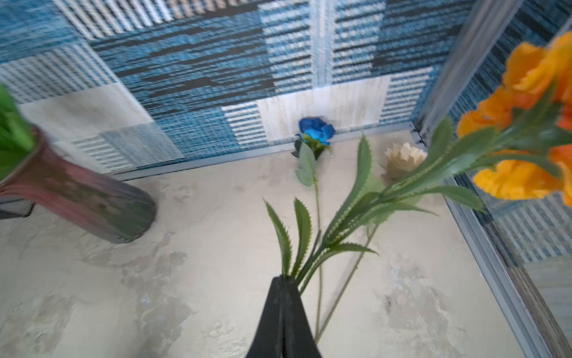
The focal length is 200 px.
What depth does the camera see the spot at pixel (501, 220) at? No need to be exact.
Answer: The spot at pixel (501, 220) sits about 32 centimeters away.
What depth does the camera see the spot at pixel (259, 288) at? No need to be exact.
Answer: The spot at pixel (259, 288) sits about 33 centimeters away.
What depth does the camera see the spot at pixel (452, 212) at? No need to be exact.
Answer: The spot at pixel (452, 212) sits about 34 centimeters away.
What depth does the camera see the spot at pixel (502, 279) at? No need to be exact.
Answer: The spot at pixel (502, 279) sits about 30 centimeters away.
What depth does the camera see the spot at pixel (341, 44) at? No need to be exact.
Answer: The spot at pixel (341, 44) sits about 32 centimeters away.
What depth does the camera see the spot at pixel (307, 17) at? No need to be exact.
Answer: The spot at pixel (307, 17) sits about 28 centimeters away.
